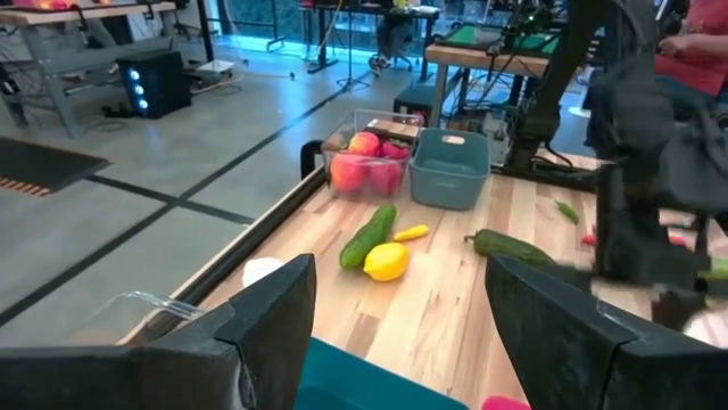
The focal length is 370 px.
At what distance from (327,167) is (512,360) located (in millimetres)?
642

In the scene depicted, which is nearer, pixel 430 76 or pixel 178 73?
pixel 178 73

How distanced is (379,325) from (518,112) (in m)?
0.545

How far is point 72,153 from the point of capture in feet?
8.595

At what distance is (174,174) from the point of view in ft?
7.983

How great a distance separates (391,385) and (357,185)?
402 mm

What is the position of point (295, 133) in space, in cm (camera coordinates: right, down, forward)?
(-59.8, -62.1, 304.3)

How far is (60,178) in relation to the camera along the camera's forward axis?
2.334 metres

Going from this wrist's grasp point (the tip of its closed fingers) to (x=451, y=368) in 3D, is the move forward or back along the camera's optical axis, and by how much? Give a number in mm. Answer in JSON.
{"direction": "forward", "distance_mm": 303}

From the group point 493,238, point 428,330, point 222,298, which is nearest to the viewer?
point 428,330

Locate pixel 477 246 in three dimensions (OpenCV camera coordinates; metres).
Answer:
(0.170, 0.058, 0.573)

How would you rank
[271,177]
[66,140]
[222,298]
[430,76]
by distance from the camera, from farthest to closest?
1. [430,76]
2. [66,140]
3. [271,177]
4. [222,298]

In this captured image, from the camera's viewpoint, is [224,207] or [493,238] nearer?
[493,238]

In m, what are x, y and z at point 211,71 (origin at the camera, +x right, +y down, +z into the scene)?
(-1.689, -1.485, 3.949)

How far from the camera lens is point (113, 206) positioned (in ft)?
6.879

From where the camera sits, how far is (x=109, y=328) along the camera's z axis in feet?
1.182

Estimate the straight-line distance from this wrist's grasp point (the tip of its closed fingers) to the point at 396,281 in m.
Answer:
0.424

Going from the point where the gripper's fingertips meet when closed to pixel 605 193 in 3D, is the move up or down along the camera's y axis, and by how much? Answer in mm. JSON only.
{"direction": "up", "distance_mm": 36}

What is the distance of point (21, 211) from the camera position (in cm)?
203.7

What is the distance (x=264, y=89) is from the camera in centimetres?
397.6

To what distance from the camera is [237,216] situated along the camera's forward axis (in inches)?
80.54

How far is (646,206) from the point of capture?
0.347 meters

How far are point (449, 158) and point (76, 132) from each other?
3240 mm

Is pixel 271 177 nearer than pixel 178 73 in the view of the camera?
Yes

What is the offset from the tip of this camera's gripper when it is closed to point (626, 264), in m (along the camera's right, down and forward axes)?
(0.244, 0.036, 0.249)

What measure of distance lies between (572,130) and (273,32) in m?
4.112

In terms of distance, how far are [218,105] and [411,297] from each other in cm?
356.4
